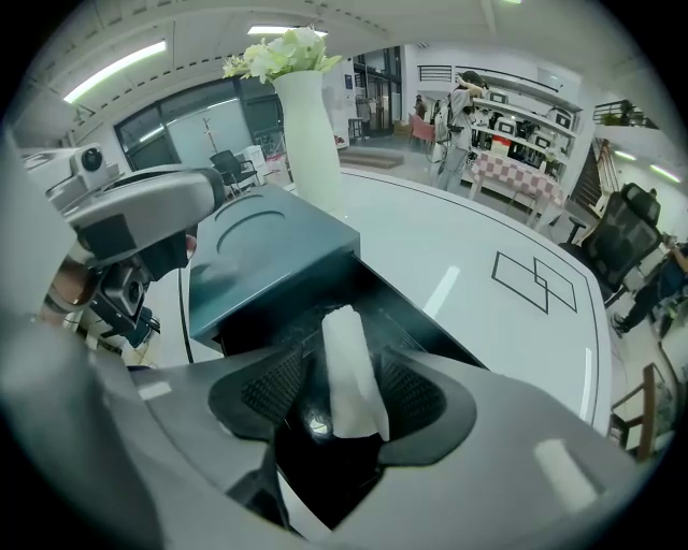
The spot at pixel (268, 187) — depth?
Answer: 25.4 cm
i need the depth for the spot at pixel (357, 241)
Answer: 13.5 cm
the depth at the spot at pixel (231, 190)?
Answer: 279.2 cm
The spot at pixel (195, 316) — depth?
Answer: 9.2 cm
how far is it the spot at pixel (191, 275) to the spot at pixel (357, 241)
Answer: 15.9 cm
the camera and the spot at pixel (396, 304) more than 20 cm apart? Answer yes or no.
Answer: No
